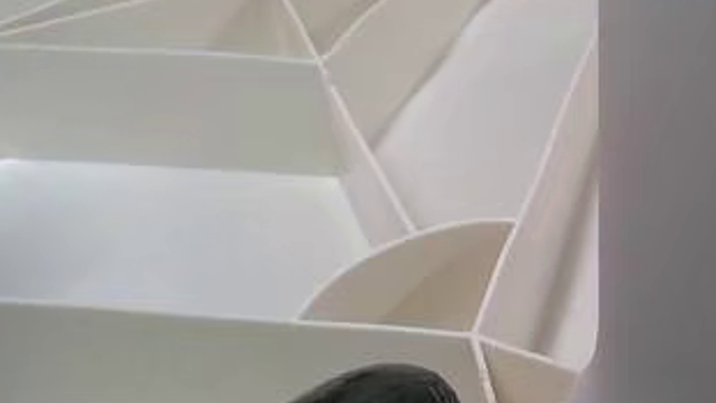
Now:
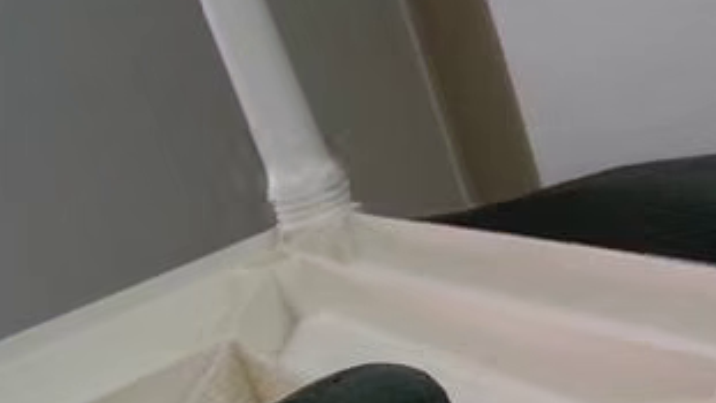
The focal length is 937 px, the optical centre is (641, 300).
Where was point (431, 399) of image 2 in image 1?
on the gripper
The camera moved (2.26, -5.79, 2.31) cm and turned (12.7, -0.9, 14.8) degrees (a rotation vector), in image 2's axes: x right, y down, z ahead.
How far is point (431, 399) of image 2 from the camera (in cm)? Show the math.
Same point in image 1: it moves with the camera, so can't triangulate
Estimated depth ≈ 9.5 cm
